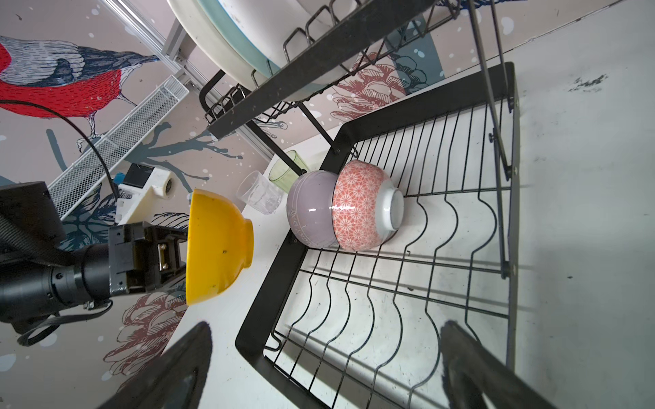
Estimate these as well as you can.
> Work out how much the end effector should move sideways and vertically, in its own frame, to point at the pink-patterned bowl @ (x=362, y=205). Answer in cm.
right: 4.2cm; down: 3.0cm
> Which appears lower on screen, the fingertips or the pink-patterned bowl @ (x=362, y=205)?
the fingertips
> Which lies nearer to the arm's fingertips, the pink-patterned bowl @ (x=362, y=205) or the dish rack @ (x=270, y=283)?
the pink-patterned bowl
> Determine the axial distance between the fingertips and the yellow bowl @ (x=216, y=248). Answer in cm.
10.8cm
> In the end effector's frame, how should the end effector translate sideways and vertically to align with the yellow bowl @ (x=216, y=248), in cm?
left: 9.8cm; down: 4.3cm
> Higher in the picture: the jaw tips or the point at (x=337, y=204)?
the point at (x=337, y=204)
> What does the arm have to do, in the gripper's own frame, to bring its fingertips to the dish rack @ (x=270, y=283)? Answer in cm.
left: 8.1cm; down: 16.8cm; forward: 19.2cm
